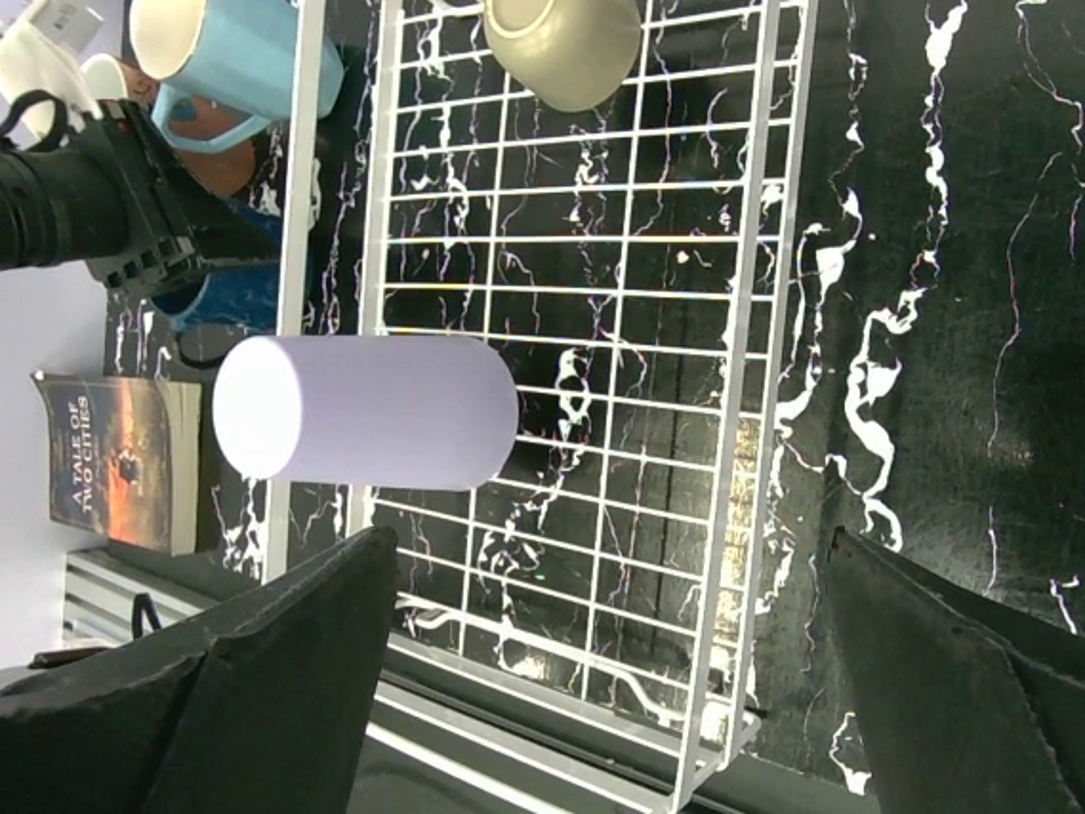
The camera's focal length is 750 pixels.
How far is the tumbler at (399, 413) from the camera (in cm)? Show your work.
Physical size: about 14.4 cm
Endpoints: (212, 413), (517, 413)
Size in pixels = 517 - 212 = 305 px
Depth = focal length * physical size / size in pixels = 750 * 14.4 / 305 = 35.4 cm
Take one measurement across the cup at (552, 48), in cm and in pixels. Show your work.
Physical size: about 7.4 cm
Endpoints: (489, 48), (639, 48)
Size in pixels = 639 - 489 = 150 px
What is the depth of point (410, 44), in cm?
50.0
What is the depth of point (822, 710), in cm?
36.9
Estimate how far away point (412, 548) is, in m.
0.506
